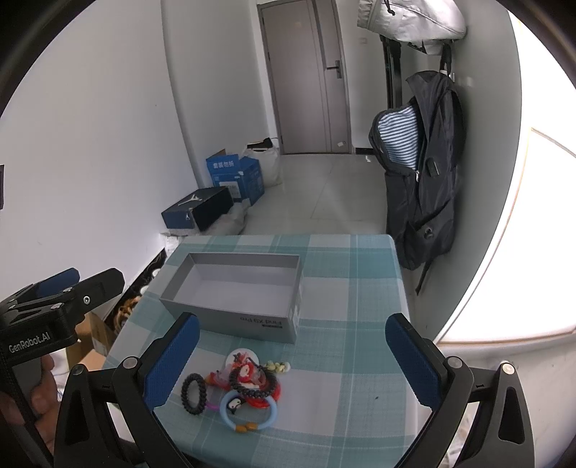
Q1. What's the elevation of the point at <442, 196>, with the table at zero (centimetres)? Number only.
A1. 5.2

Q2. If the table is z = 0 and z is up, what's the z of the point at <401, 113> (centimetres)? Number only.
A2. 20.8

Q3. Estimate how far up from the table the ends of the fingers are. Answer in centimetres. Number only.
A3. 13.9

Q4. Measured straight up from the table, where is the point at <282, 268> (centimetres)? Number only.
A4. 3.6

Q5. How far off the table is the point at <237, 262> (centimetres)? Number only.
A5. 4.5

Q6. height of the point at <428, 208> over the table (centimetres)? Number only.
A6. 2.0

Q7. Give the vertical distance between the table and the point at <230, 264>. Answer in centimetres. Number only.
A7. 3.9

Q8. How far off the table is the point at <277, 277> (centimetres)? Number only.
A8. 1.8

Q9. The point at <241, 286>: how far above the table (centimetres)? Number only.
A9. 0.0

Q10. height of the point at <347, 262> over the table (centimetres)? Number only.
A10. 0.0

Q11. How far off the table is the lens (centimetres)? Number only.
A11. 24.9

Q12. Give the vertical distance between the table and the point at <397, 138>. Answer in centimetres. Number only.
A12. 15.7

